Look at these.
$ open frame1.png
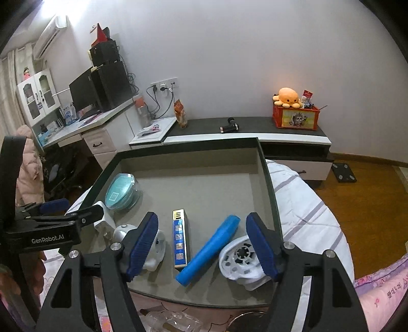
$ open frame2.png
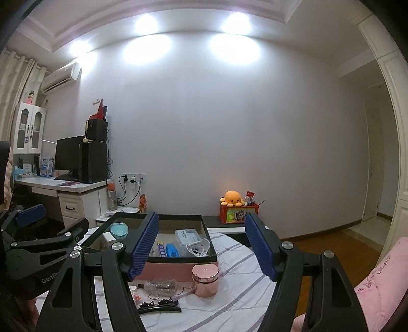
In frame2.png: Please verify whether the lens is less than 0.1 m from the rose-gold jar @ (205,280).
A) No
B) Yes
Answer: A
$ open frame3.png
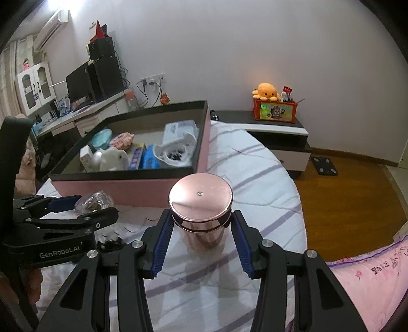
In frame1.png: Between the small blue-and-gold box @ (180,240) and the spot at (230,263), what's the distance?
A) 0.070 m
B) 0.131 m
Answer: A
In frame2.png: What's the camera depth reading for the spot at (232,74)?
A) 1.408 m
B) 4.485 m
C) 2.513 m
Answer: A
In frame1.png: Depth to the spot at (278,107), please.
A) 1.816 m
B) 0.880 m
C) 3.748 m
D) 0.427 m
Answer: B
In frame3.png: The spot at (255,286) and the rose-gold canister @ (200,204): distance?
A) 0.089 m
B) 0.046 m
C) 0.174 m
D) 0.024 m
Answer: A
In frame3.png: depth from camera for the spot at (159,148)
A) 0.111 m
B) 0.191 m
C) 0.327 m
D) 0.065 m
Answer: B
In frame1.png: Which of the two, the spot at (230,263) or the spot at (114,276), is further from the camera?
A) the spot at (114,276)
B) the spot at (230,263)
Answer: B
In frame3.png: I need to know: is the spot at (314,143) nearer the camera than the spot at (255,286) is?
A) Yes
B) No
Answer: B
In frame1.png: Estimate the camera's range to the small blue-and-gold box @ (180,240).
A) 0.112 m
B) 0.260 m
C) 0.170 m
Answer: C
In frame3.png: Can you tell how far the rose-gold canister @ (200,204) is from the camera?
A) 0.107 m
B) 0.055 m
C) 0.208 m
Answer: A
